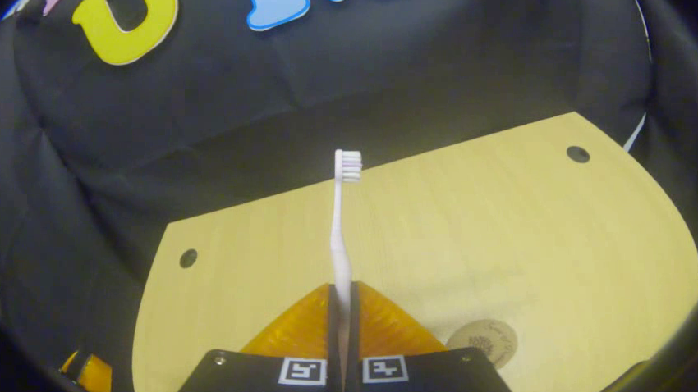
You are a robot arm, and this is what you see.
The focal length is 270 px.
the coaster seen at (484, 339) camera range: 0.254 metres
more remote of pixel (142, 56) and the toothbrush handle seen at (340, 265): pixel (142, 56)
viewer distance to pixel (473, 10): 0.294 metres
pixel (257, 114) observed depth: 0.437 metres
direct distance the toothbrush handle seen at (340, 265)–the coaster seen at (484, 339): 0.258 metres
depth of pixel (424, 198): 0.462 metres
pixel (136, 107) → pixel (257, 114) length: 0.286 metres
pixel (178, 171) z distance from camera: 0.532 metres
